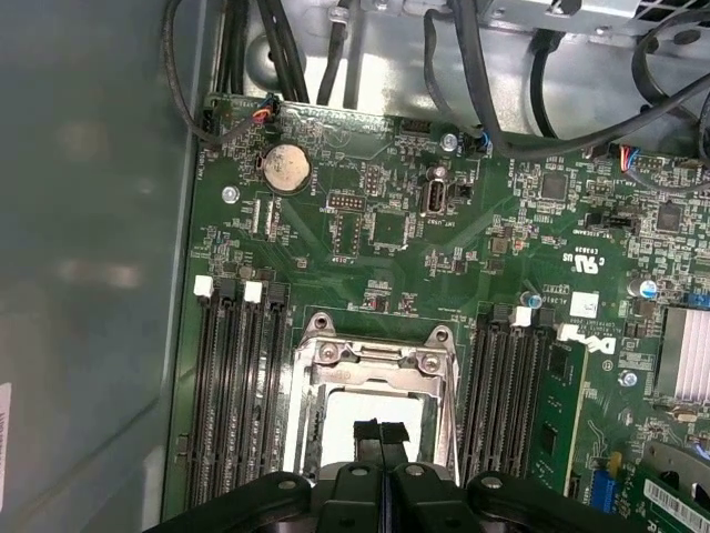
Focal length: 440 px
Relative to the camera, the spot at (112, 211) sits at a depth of 5 in.
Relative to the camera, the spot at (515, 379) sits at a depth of 8 in.
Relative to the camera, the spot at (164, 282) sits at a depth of 7 in.
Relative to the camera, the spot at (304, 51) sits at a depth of 8 in.
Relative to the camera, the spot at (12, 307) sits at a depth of 4 in.
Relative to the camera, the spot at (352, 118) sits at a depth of 8 in.
